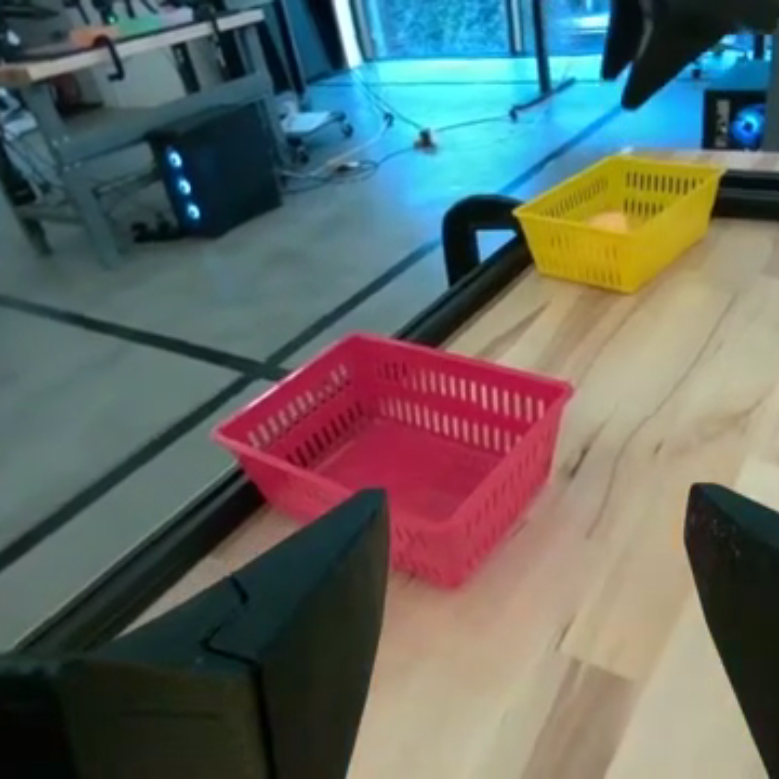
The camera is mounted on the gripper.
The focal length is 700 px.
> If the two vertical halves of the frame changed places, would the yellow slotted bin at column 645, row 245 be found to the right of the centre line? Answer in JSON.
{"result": "no"}
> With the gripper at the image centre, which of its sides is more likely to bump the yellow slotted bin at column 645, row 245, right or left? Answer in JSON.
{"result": "right"}
